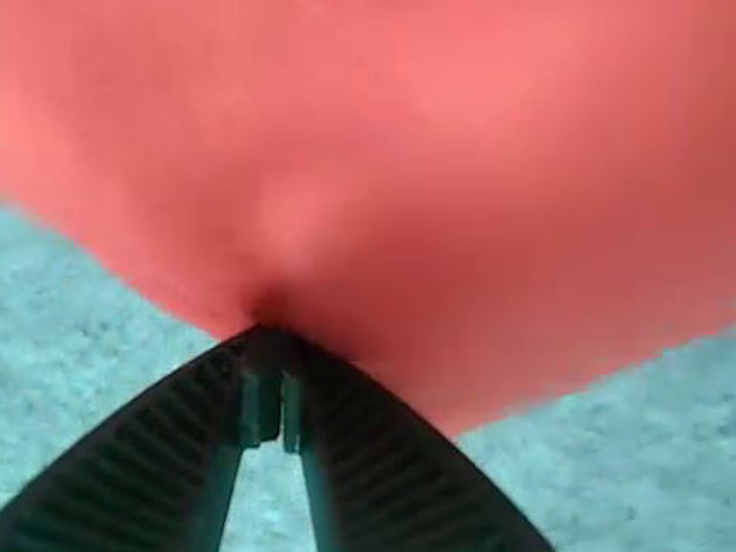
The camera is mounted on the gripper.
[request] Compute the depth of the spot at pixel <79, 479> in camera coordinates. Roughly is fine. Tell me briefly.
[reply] Maybe 0.09 metres.
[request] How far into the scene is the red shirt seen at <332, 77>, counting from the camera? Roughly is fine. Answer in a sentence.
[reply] The camera is 0.11 metres from the red shirt seen at <332, 77>.
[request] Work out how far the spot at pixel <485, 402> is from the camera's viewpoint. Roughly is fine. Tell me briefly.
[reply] Around 0.15 metres.
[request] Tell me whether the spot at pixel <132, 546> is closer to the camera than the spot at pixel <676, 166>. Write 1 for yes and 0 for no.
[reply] 1
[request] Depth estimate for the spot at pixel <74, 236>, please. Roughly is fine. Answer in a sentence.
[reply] The camera is 0.13 metres from the spot at pixel <74, 236>.
